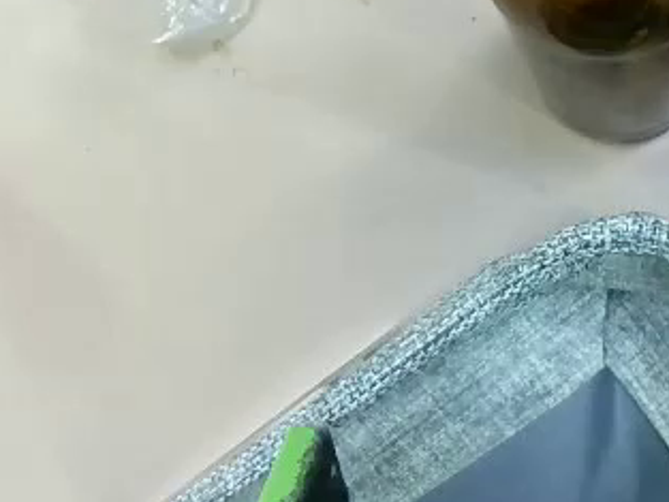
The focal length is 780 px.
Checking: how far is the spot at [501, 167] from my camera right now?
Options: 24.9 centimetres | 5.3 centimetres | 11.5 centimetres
24.9 centimetres

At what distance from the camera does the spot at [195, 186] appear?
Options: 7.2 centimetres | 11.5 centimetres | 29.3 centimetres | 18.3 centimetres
29.3 centimetres

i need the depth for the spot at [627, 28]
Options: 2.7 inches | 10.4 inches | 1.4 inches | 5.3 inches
5.3 inches

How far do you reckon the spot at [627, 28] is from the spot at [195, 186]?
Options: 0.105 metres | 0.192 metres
0.192 metres

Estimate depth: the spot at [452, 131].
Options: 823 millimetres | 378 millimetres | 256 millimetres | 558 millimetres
256 millimetres

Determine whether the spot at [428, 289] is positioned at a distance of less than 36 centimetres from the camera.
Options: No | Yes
Yes

